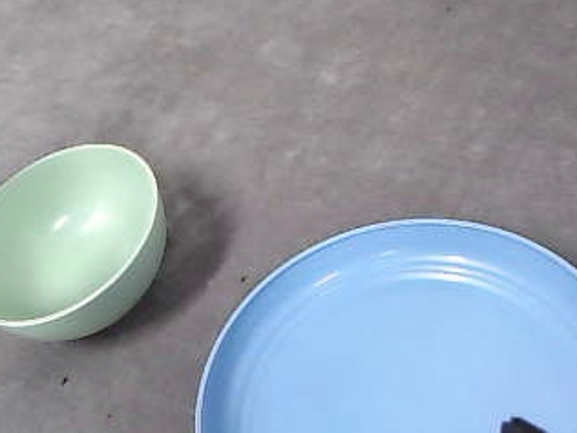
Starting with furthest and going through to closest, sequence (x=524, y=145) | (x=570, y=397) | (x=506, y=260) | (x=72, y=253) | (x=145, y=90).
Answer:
(x=145, y=90) > (x=72, y=253) > (x=524, y=145) > (x=506, y=260) > (x=570, y=397)

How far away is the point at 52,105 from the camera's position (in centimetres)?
65.1

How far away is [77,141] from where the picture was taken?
0.612 metres

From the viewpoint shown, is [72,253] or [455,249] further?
[72,253]

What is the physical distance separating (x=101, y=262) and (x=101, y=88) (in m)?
0.180

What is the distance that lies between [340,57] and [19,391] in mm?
308

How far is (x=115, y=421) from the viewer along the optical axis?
0.444 metres

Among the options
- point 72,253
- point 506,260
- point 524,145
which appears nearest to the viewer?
point 506,260

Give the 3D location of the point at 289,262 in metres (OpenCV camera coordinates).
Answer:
(0.000, 0.025, 0.445)

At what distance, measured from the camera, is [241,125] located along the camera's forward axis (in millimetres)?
566

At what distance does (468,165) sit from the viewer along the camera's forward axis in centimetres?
48.6

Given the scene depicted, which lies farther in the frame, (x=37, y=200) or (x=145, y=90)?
(x=145, y=90)

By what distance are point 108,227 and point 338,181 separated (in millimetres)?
151

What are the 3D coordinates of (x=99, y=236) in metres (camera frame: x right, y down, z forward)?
(-0.124, 0.013, 0.531)

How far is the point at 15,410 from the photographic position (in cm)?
46.9

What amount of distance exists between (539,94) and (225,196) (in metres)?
0.195

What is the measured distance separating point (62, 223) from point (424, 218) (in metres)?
0.237

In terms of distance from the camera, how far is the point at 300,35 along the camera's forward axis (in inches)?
23.84

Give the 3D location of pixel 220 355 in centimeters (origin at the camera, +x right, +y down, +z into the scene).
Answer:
(-3.5, 7.2, 42.5)

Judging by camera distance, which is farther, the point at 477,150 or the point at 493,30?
the point at 493,30

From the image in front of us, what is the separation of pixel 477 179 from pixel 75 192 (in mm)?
254

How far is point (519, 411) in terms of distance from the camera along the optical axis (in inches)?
15.14

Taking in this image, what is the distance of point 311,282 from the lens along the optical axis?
449 millimetres
